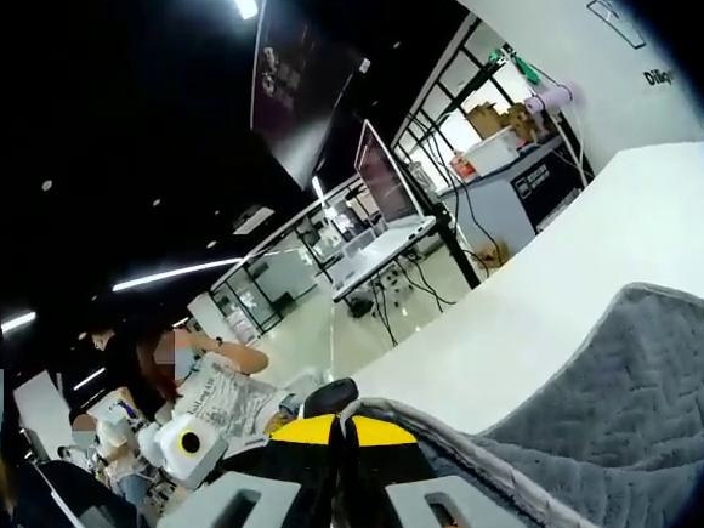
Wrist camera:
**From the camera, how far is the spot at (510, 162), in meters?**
approximately 1.572 m

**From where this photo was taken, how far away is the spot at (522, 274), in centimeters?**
approximately 32.1 cm

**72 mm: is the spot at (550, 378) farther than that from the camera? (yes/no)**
yes

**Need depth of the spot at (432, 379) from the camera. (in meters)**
approximately 0.260 m

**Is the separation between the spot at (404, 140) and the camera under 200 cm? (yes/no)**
no

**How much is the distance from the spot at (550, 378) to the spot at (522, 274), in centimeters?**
approximately 22.0 cm

